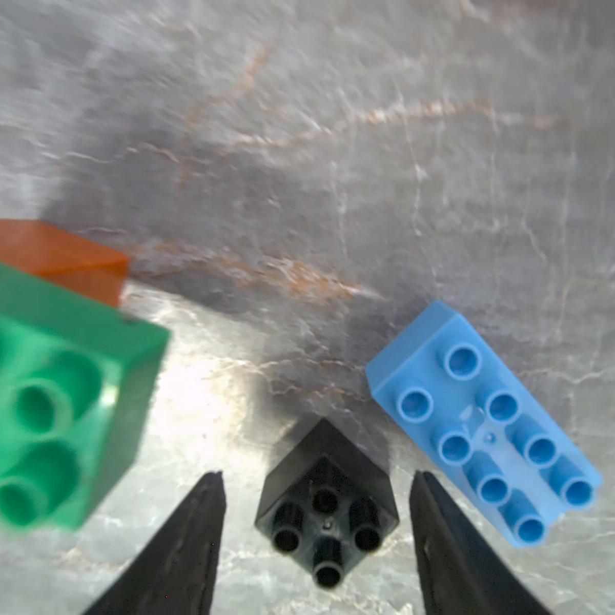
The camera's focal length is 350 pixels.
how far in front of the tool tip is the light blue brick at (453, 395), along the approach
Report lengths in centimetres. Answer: It's 1.1 centimetres.
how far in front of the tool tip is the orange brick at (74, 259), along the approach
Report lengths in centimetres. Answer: It's 1.9 centimetres.
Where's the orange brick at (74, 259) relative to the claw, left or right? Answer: My answer: left.
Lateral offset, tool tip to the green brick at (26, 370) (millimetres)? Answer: 46 millimetres to the left to line up with the green brick at (26, 370).
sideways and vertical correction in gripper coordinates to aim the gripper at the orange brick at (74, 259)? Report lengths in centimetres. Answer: To center the orange brick at (74, 259) on the tool axis, the gripper moves 6.1 centimetres to the left and 5.7 centimetres up.
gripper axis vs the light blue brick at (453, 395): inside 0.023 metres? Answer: No.
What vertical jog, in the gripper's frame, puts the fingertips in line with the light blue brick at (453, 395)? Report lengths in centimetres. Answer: The up/down move of the end effector in its own frame that lines it up with the light blue brick at (453, 395) is 2.4 centimetres up.
